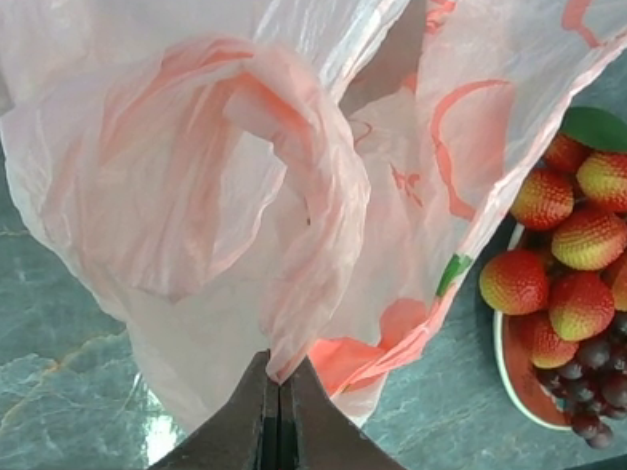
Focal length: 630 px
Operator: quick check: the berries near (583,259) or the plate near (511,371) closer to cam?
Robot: berries
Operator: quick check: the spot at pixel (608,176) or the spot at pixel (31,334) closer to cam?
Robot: spot at pixel (31,334)
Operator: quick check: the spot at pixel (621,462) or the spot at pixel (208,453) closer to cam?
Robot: spot at pixel (208,453)
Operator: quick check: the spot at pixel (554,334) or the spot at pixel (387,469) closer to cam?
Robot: spot at pixel (387,469)
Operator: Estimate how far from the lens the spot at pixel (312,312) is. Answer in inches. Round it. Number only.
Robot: 5
